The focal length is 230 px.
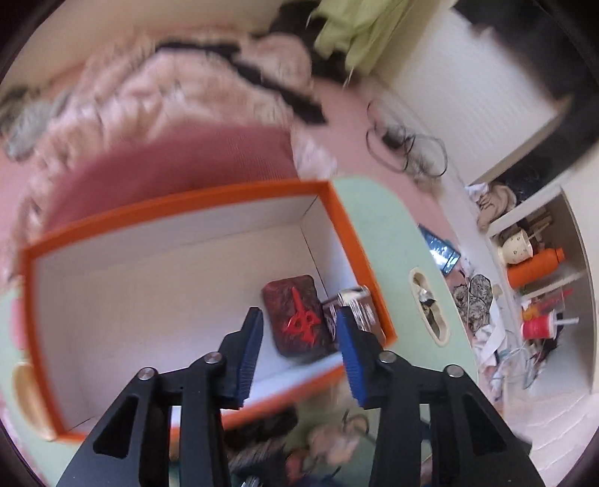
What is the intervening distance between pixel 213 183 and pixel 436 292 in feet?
0.952

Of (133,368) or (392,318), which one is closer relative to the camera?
(133,368)

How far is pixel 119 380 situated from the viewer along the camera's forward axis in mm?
115

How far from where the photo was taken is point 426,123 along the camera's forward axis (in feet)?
1.965

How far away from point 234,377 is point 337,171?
0.417m

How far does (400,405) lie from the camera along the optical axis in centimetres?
5.2

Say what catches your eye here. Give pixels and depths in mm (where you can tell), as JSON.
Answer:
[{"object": "orange bottle", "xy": [535, 265]}, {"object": "small packet", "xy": [356, 303]}, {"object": "orange box", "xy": [337, 209], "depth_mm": 164}, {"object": "red tin", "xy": [300, 333], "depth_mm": 147}, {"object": "pink bed", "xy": [169, 94], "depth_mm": 297}]

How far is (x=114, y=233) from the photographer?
118mm

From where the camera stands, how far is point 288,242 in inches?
8.06

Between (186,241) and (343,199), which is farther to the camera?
(343,199)

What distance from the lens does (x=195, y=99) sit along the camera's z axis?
0.318 meters

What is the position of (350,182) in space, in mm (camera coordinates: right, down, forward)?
(62, -89, 272)

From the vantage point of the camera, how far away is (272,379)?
14.3 cm

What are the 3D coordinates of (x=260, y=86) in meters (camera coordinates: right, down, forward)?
(-0.105, -0.450, 0.494)

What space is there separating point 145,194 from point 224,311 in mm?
135

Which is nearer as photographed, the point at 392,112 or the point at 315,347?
the point at 315,347

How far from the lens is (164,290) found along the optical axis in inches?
6.14

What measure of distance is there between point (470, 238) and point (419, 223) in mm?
254
